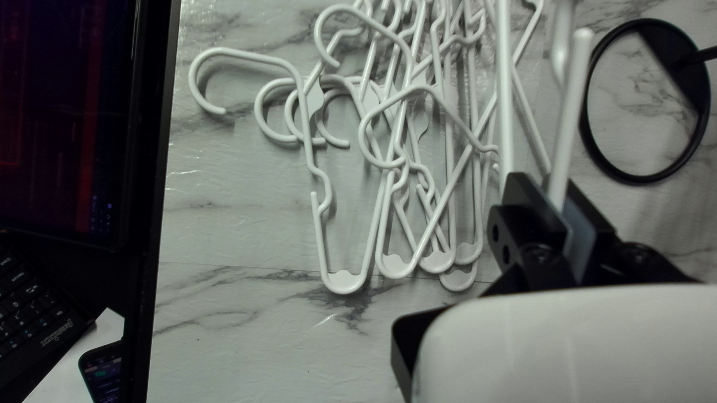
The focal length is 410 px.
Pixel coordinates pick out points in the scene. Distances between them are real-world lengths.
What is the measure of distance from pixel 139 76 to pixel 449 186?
0.263 m

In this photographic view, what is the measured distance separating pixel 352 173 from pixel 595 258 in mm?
248

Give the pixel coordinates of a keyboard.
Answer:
[28,300]

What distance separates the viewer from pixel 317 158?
34.2 cm

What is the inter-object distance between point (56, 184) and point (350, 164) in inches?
8.40

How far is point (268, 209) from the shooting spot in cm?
33.3

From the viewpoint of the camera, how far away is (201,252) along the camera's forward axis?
12.60 inches

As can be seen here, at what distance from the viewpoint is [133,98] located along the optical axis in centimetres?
30.4

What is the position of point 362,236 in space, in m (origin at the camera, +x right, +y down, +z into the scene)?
(0.004, 0.030, 0.355)

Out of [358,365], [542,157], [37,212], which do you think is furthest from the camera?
[542,157]

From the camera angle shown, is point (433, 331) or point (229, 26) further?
point (229, 26)

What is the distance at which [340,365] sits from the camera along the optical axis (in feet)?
1.160

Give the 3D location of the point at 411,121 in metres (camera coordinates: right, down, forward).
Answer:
(0.047, -0.070, 0.362)

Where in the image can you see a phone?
[104,374]

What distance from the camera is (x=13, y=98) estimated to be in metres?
0.288

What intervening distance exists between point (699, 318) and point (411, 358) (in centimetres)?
5.3

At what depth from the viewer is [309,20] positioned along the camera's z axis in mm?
338

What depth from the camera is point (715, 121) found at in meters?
0.470

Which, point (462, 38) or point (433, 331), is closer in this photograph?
point (433, 331)

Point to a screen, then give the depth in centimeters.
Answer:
(51, 109), 29.2 centimeters
